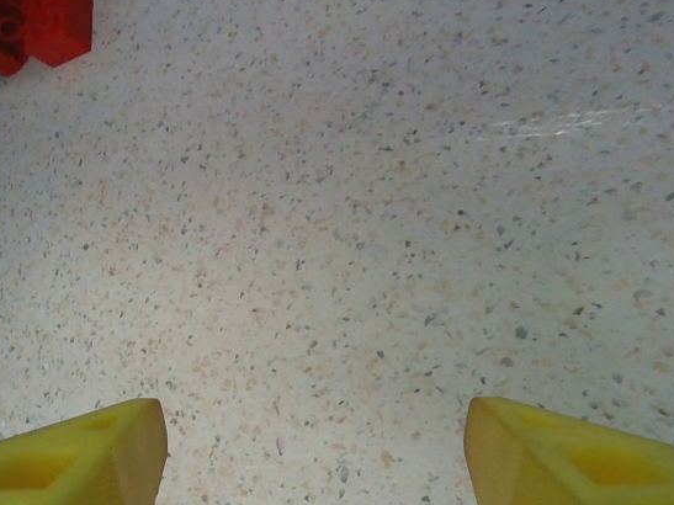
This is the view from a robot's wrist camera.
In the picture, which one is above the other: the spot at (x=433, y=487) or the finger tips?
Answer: the finger tips
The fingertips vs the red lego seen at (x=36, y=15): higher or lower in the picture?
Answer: lower
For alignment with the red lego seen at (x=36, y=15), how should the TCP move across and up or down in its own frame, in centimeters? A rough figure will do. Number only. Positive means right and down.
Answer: -15, -7
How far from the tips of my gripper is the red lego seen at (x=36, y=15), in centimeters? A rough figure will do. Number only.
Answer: 28
